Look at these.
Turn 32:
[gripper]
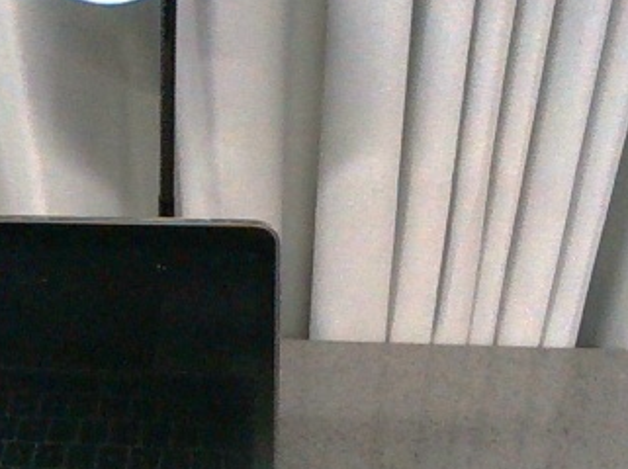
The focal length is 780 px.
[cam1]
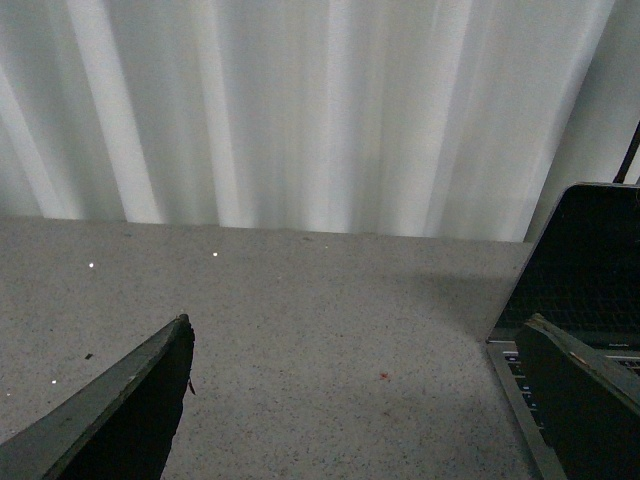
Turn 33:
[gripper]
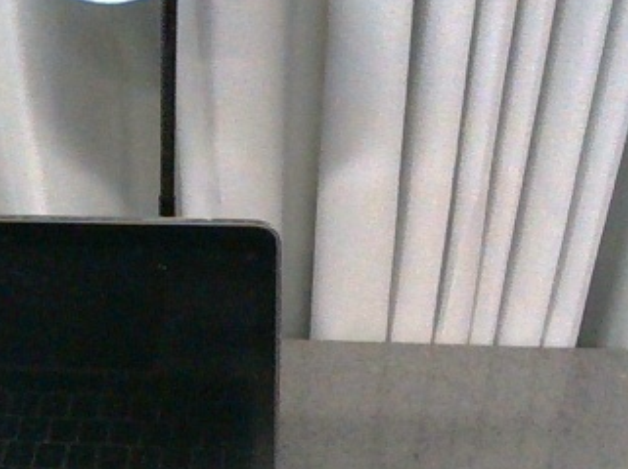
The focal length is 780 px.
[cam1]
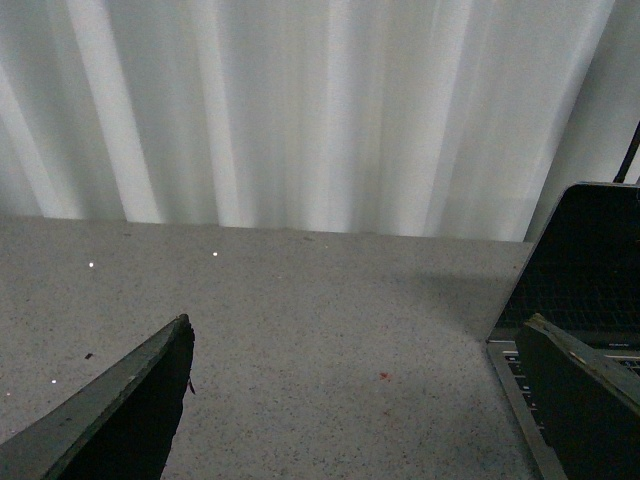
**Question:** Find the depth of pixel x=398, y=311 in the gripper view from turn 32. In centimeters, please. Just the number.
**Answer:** 62.0

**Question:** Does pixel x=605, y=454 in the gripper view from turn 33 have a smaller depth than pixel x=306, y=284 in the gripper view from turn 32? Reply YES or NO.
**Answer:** YES

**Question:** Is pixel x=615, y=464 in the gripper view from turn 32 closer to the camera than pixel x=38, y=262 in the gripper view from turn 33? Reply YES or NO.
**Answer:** NO

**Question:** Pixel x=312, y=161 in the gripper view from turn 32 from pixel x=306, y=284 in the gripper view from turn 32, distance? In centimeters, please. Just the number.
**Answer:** 10.4

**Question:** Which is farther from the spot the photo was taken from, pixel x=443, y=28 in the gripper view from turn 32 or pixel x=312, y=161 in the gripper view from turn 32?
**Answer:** pixel x=312, y=161 in the gripper view from turn 32

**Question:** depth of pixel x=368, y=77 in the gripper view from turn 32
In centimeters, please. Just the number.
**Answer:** 53.1

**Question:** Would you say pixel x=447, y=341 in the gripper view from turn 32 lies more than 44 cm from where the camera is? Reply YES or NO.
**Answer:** YES

